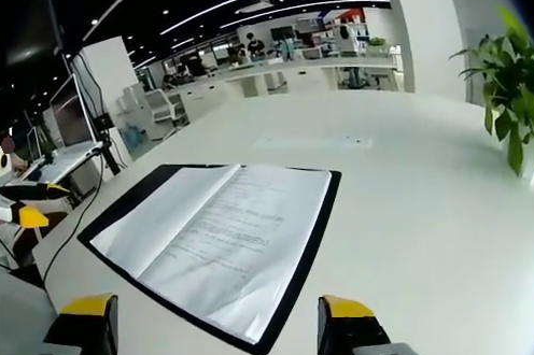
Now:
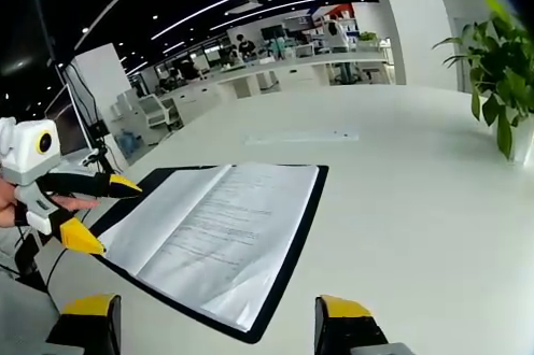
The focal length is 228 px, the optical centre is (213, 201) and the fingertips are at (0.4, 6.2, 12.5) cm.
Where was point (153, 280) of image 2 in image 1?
[156, 284]
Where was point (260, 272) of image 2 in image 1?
[270, 282]
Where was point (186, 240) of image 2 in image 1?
[192, 243]
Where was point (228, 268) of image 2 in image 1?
[237, 276]
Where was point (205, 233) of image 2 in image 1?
[212, 237]
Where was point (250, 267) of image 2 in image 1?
[260, 276]
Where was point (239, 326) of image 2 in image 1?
[247, 338]
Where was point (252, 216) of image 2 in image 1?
[262, 221]
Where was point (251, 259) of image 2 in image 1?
[261, 268]
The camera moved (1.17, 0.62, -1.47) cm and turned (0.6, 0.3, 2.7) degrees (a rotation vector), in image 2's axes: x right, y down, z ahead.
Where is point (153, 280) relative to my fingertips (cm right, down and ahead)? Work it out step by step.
In image 1: (156, 284)
Lens distortion: small
Without the rotation = (156, 284) rotated by (-0.6, -0.3, -2.7) degrees = (159, 289)
Shift in y = 289 - 280 = 9 px, too small to triangulate
Depth: about 28.8 cm
Right of the camera: about -8.1 cm
Down from the camera: about 10.6 cm
Offset = (right, down, depth) - fingertips = (-8.1, 10.6, 28.8) - (0.4, 6.2, 12.5) = (-8.5, 4.4, 16.3) cm
Between the fingers? no
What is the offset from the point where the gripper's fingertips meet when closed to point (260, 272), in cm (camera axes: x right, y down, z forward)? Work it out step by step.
In image 1: (270, 282)
Lens distortion: too large to triangulate
Depth: about 23.8 cm
Right of the camera: about 5.1 cm
Down from the camera: about 7.8 cm
Offset = (right, down, depth) - fingertips = (5.1, 7.8, 23.8) - (0.4, 6.2, 12.5) = (4.7, 1.6, 11.3) cm
Between the fingers? no
